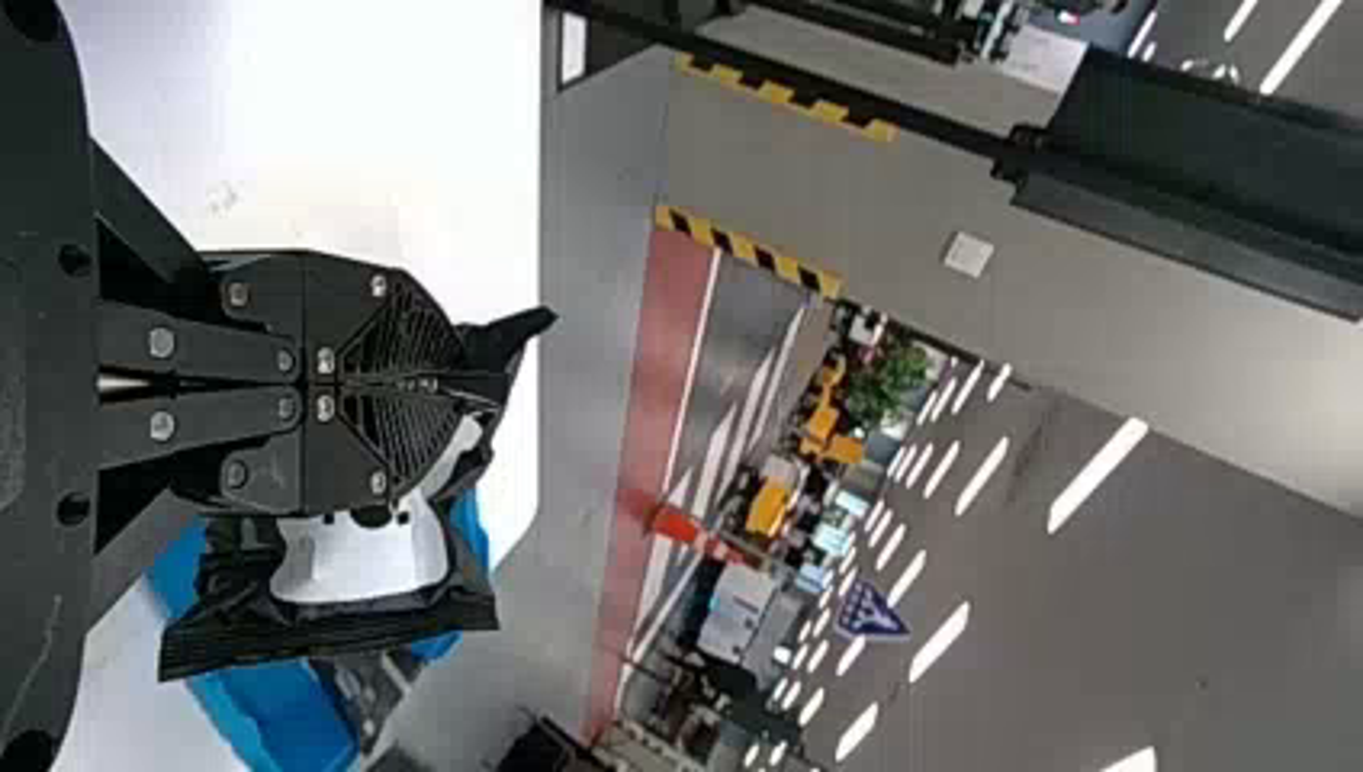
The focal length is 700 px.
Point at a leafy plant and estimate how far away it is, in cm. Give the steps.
Pixel: (892, 377)
Opposite edges: (851, 414), (925, 358)
Size in pixels = sqrt((925 - 851)**2 + (414 - 358)**2) = 93 px
Actual size ~ 141.5 cm
Depth = focal length * actual size / size in pixels = 700 * 141.5 / 93 = 1065.1 cm
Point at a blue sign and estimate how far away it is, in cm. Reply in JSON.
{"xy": [869, 619], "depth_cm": 462.9}
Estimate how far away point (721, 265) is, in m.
4.054
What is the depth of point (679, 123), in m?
2.509
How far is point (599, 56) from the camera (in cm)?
199.6
